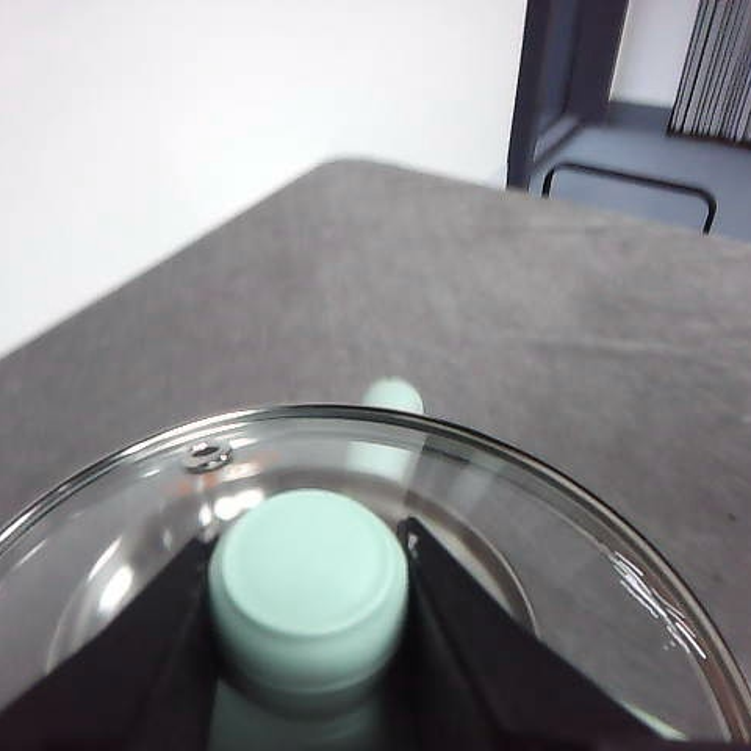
Operator: Suppose the lid at (567, 567) is centered in the frame; which way should the camera turn to center the small mint-green knob at (309, 579) instead, right or left?
Robot: left
Operator: If something is placed just left of the lid at (567, 567) in the picture, is it on the side of the lid at (567, 567) that faces the small mint-green knob at (309, 579)?
Robot: yes
Operator: If a depth map placed the small mint-green knob at (309, 579) at the distance where the lid at (567, 567) really is, would the mapped distance for the small mint-green knob at (309, 579) be too low or too high?
Robot: too high
